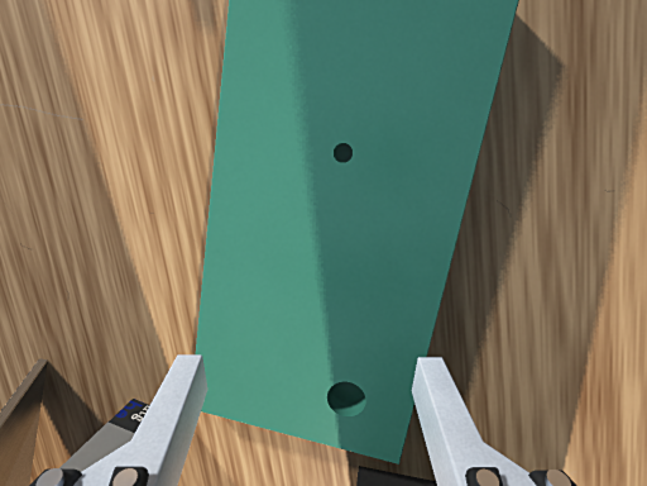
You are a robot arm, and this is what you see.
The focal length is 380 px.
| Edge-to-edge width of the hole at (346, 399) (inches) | 0.7 |
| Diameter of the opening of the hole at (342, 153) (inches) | 0.3 |
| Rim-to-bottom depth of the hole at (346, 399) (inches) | 0.4 |
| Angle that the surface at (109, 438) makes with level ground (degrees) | 90 |
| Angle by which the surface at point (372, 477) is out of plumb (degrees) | 0 |
